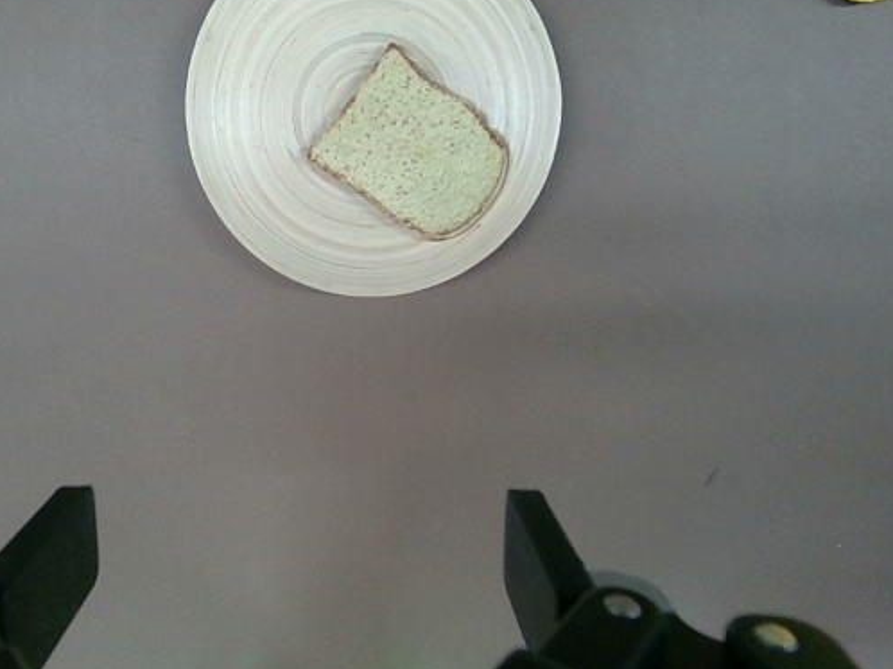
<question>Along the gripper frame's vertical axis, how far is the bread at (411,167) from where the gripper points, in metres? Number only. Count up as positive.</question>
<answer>0.108</answer>
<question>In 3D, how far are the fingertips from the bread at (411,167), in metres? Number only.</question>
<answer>0.433</answer>
